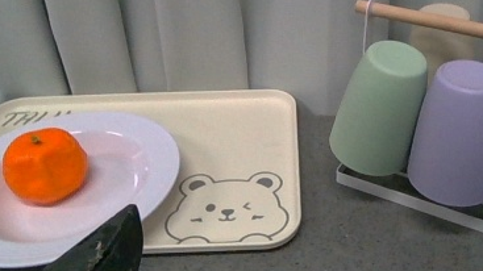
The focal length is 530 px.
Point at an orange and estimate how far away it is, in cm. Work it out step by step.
Location: (44, 163)
Edge pixels: (23, 134), (65, 196)
Apparent size = √((65 - 23)² + (196 - 134)²) = 75 px
Actual size ≈ 7.2 cm
Depth = focal length · actual size / apparent size = 530 · 7.2 / 75 = 50.9 cm
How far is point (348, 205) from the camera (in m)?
0.518
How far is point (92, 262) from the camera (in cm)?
8.1
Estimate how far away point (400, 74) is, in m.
0.427
